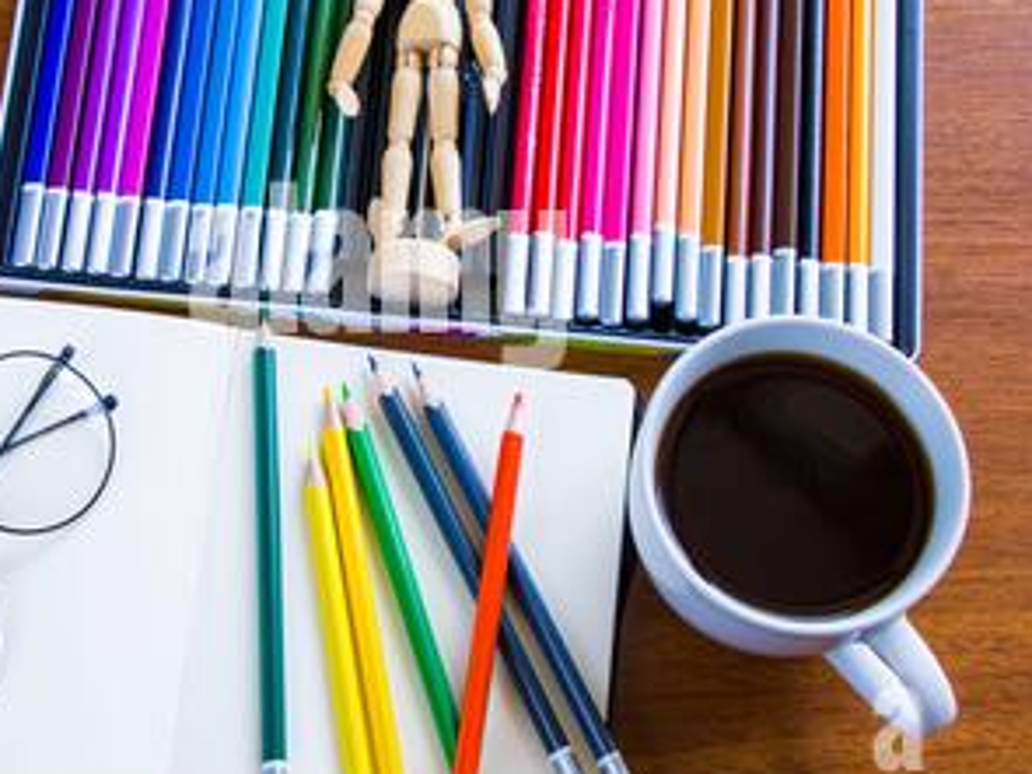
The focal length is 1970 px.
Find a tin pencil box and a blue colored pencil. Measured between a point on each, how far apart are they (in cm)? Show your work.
Tin pencil box: at (589, 141), depth ≈ 74.3 cm
Blue colored pencil: at (197, 57), depth ≈ 75.0 cm
Gap across the image ≈ 15.2 cm
Depth gap = 75.0 - 74.3 = 0.7 cm
Total distance = √(gap across the image² + depth gap²) = √(15.2² + 0.7²) = 15.2 cm
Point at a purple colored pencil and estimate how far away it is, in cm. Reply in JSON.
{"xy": [152, 47], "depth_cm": 75.0}
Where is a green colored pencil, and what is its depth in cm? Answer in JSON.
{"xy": [271, 576], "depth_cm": 68.8}
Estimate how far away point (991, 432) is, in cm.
72.6
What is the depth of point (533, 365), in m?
0.724
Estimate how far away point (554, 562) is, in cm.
69.8
